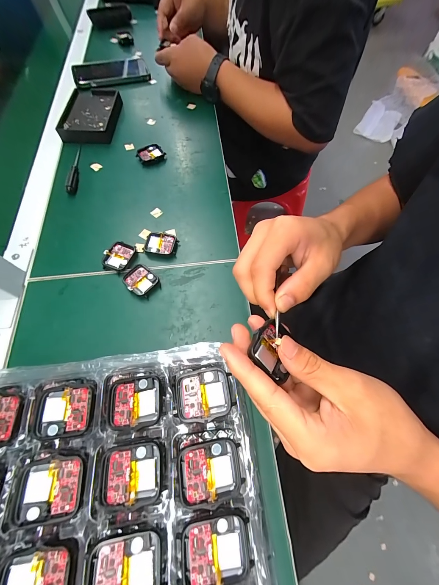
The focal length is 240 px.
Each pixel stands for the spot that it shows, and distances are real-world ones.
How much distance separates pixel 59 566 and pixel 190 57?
732mm

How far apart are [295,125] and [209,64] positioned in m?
0.238

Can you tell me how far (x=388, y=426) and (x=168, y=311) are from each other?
0.832 feet

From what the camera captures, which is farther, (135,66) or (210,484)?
(135,66)

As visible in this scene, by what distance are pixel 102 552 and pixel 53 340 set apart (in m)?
0.225

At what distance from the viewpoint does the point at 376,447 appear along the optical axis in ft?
0.460

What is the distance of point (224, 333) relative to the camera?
0.306 meters

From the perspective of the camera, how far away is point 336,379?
0.516 ft

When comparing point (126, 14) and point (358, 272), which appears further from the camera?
point (126, 14)

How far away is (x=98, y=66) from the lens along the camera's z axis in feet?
1.829

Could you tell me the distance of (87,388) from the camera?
203mm

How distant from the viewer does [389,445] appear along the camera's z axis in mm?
142

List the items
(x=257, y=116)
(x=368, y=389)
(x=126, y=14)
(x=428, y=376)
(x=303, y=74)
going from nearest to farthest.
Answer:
(x=368, y=389)
(x=428, y=376)
(x=303, y=74)
(x=257, y=116)
(x=126, y=14)

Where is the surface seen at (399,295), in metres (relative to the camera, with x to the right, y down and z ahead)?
(0.206, 0.003, 0.259)

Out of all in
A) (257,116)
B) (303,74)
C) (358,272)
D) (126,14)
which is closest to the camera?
(358,272)

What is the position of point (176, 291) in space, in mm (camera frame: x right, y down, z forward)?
(-58, -2, 332)

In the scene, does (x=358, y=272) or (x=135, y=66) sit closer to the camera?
(x=358, y=272)

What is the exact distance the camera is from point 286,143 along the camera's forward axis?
1.637 feet

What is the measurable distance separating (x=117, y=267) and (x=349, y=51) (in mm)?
495

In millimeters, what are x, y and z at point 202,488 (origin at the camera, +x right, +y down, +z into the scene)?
(-11, 138, 168)

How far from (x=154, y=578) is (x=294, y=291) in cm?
21.3

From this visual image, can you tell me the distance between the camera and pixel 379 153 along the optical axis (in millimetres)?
1551

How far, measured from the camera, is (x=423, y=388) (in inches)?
8.96
